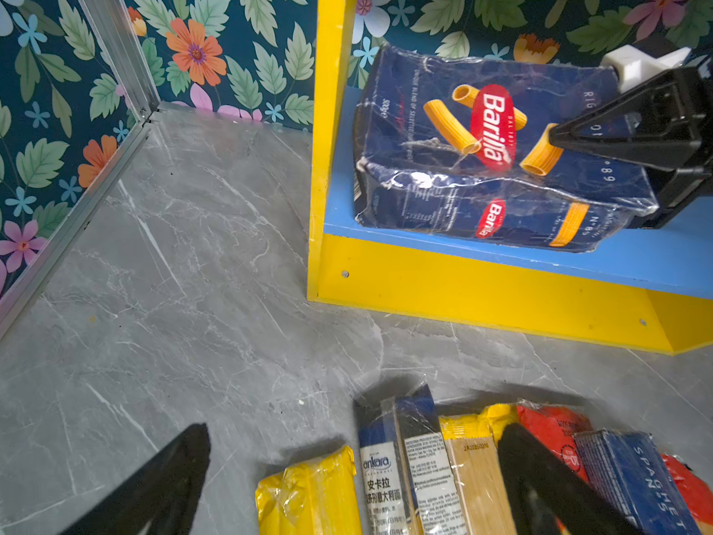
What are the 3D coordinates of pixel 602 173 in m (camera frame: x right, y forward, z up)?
(0.181, 0.220, 0.064)

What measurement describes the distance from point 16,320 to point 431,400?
441 mm

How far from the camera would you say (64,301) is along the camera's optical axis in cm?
32.6

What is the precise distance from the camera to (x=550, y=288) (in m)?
0.423

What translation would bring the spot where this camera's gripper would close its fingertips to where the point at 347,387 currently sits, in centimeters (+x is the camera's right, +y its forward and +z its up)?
(-0.9, 23.3, -7.2)

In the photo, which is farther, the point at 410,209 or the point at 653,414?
the point at 653,414

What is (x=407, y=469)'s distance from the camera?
0.870ft

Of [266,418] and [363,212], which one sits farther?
[266,418]

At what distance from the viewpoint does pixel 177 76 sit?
1.649 ft

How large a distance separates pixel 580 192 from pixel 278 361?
0.309 meters

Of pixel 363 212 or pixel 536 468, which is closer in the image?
pixel 536 468

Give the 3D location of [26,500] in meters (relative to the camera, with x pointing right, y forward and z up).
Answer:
(-0.272, 0.243, -0.180)

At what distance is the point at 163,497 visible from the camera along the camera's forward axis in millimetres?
69

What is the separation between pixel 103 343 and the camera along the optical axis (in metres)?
0.311

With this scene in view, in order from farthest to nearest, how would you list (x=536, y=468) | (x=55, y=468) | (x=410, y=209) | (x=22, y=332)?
(x=22, y=332)
(x=55, y=468)
(x=410, y=209)
(x=536, y=468)

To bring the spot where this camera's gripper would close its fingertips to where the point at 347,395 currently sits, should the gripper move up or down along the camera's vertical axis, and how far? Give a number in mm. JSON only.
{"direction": "down", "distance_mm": 78}

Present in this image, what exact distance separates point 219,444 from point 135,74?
21.52 inches

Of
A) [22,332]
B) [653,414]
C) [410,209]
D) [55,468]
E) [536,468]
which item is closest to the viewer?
[536,468]

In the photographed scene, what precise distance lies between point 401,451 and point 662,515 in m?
0.211

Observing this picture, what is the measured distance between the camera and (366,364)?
1.122 feet

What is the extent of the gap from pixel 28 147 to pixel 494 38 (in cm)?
62.4

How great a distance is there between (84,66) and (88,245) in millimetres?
259

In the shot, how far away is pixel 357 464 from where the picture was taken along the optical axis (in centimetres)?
29.3

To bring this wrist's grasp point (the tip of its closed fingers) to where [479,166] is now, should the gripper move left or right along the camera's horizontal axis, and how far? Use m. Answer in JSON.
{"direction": "right", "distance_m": 0.087}

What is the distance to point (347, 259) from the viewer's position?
394 millimetres

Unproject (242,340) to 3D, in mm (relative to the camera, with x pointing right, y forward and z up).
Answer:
(-128, 334, -77)

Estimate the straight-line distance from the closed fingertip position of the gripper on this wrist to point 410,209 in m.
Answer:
0.162
